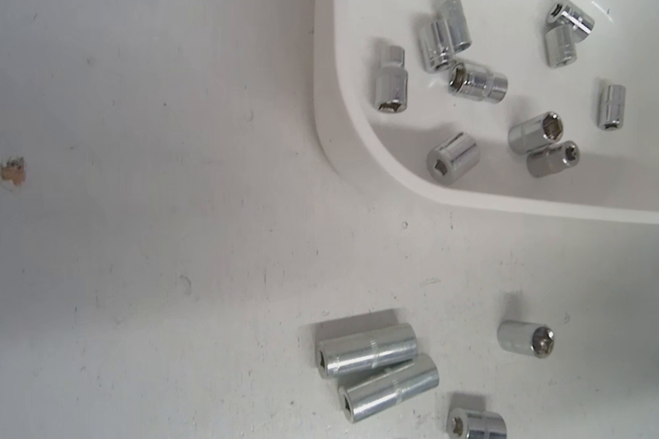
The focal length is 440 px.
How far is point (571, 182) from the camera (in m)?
0.286
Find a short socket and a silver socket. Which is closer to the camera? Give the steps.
Short socket: pixel (539, 132), depth: about 25.6 cm
Silver socket: pixel (409, 379), depth: about 21.2 cm
Depths: 21.2 < 25.6
Closer to the camera: silver socket
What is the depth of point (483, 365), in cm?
24.6
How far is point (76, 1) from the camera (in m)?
0.190
